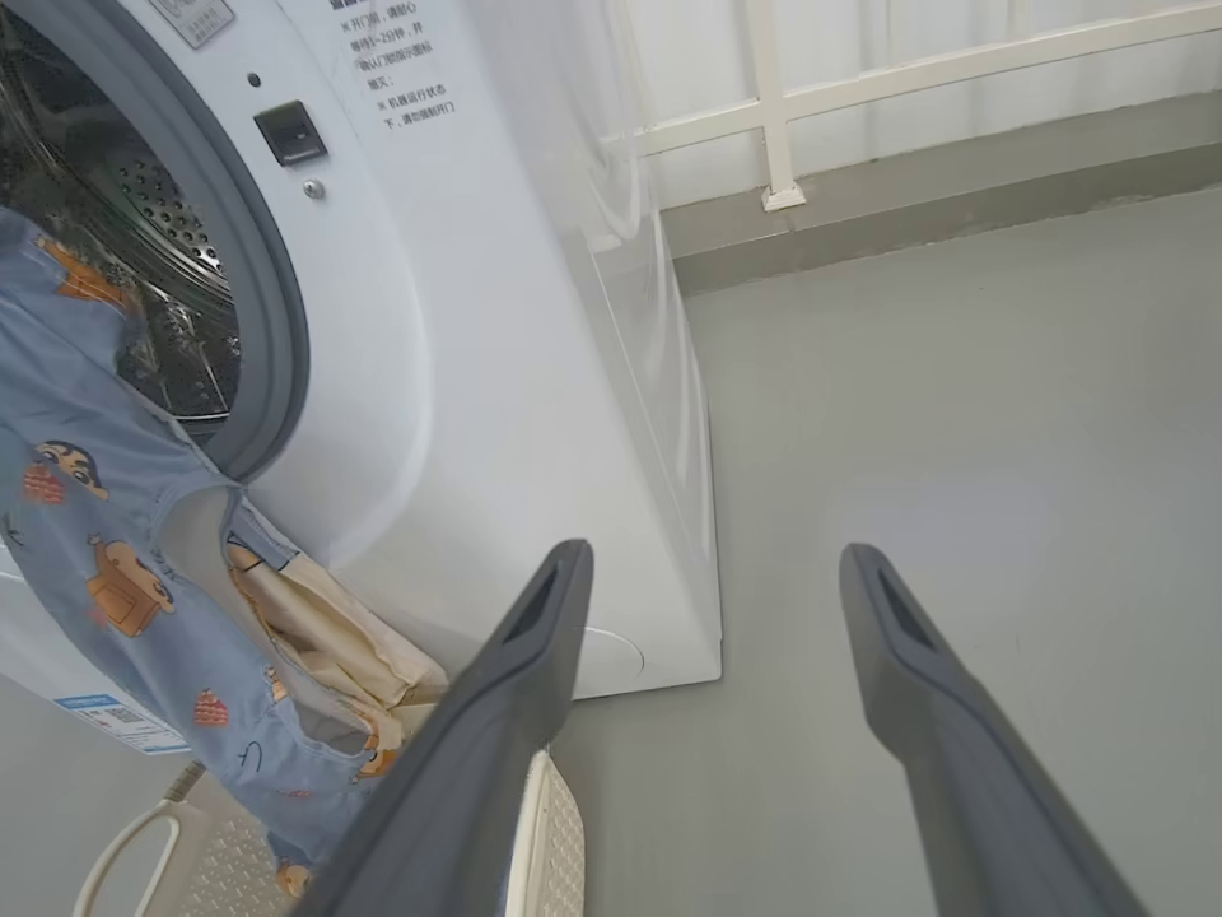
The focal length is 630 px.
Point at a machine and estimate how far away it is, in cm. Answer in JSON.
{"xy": [491, 317], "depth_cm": 28.4}
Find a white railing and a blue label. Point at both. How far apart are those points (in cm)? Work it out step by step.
White railing: pixel (774, 116), depth ≈ 94.5 cm
Blue label: pixel (117, 718), depth ≈ 52.0 cm
Offset across the image ≈ 96.2 cm
Depth offset = 94.5 − 52.0 = 42.5 cm
Distance = √(offset across the image² + depth offset²) = √(96.2² + 42.5²) = 105.2 cm
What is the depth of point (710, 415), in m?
0.77
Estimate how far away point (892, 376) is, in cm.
75.4
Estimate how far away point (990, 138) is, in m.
1.07
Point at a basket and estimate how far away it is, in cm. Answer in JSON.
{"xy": [551, 829], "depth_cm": 35.5}
